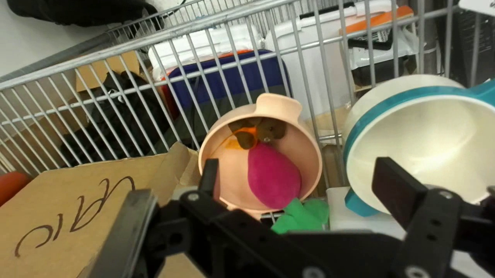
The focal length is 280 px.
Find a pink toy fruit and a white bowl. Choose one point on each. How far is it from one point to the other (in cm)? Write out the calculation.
Pink toy fruit: at (273, 177), depth ≈ 28.8 cm
White bowl: at (417, 131), depth ≈ 26.9 cm
Offset across the image ≈ 14.2 cm
Depth offset = 28.8 - 26.9 = 1.9 cm
Straight-line distance = sqrt(offset across the image^2 + depth offset^2) = sqrt(14.2^2 + 1.9^2) = 14.3 cm
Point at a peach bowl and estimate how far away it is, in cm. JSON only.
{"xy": [232, 173], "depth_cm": 31.2}
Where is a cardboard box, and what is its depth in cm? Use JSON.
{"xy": [93, 208], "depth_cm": 29.0}
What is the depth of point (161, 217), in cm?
11.3
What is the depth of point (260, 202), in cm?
30.7
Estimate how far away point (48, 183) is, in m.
0.368
